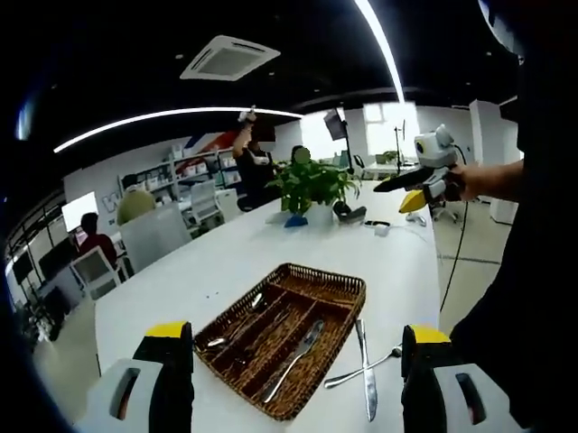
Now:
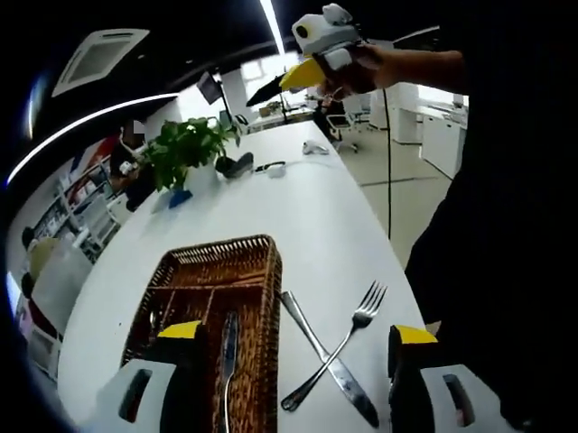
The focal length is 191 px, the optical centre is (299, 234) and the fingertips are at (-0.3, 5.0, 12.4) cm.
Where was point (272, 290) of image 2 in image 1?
[353, 315]
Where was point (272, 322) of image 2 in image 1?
[345, 333]
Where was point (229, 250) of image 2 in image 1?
[333, 280]
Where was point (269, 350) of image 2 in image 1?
[336, 348]
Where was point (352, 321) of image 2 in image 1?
[392, 350]
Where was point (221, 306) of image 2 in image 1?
[313, 312]
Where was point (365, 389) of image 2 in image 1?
[378, 393]
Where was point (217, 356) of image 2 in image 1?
[299, 340]
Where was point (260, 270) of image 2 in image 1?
[350, 300]
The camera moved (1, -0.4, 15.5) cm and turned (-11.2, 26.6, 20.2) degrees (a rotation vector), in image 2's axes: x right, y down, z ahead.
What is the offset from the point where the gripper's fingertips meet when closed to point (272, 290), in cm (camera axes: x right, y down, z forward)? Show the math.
Same point in image 1: (353, 315)
Lens distortion: too large to triangulate
Depth ≈ 24.8 cm
Right of the camera ≈ -3.7 cm
Down from the camera ≈ 7.6 cm
Offset = (right, down, depth) - fingertips = (-3.7, 7.6, 24.8) - (-0.3, 5.0, 12.4) = (-3.4, 2.6, 12.4) cm
Between the fingers? no
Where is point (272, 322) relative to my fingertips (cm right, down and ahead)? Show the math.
Same point in image 1: (345, 333)
Lens distortion: too large to triangulate
Depth ≈ 22.3 cm
Right of the camera ≈ -3.5 cm
Down from the camera ≈ 11.2 cm
Offset = (right, down, depth) - fingertips = (-3.5, 11.2, 22.3) - (-0.3, 5.0, 12.4) = (-3.2, 6.2, 9.9) cm
Between the fingers? no
